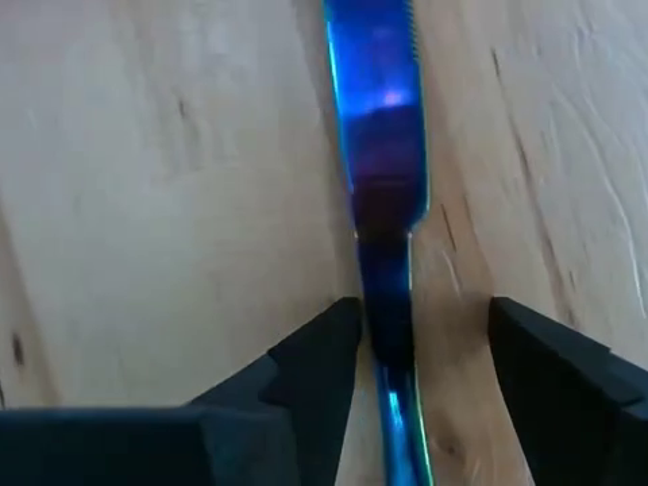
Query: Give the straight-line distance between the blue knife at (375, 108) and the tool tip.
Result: 0.052m
